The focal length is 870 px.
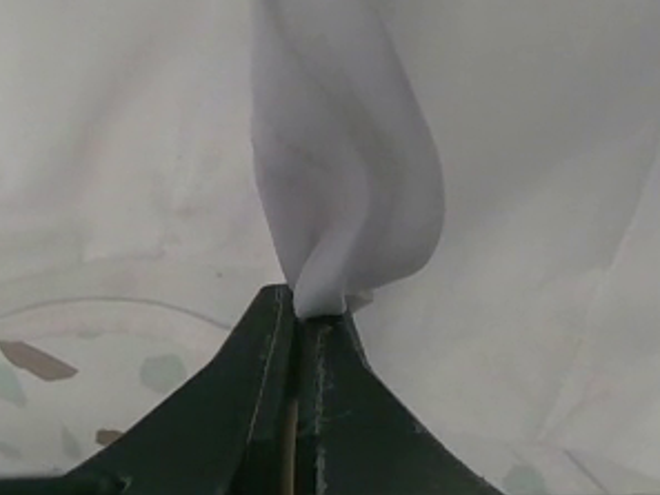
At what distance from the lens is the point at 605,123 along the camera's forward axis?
0.19 m

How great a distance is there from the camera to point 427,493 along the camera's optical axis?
1.37 inches

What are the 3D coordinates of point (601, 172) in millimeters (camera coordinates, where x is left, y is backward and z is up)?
(-62, -197, 17)

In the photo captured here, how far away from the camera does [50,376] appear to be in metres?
0.27

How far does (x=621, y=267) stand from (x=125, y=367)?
0.14m

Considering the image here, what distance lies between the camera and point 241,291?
0.24 metres

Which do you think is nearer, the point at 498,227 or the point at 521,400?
the point at 498,227

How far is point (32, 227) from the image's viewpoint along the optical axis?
0.24 meters

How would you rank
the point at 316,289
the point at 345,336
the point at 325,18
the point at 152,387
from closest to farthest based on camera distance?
1. the point at 345,336
2. the point at 316,289
3. the point at 325,18
4. the point at 152,387

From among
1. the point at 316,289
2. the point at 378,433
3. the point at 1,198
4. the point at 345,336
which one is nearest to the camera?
the point at 378,433

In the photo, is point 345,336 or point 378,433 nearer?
point 378,433

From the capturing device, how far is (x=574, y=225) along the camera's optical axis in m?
0.21

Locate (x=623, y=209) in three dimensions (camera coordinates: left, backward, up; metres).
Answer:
(-0.069, -0.202, 0.009)

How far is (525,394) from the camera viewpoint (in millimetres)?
237

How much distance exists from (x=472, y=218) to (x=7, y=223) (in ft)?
0.41

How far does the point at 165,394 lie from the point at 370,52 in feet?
0.45

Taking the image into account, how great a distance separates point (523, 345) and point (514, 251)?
1.16 inches

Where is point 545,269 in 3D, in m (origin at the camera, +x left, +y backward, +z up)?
(-0.053, -0.214, -0.005)

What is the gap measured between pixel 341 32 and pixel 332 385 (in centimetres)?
9.7

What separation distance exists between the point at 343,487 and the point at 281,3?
0.12 m

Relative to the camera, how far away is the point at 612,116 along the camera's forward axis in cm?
18.8

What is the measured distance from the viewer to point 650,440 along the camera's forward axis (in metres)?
0.24

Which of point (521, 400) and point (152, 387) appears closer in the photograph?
point (521, 400)
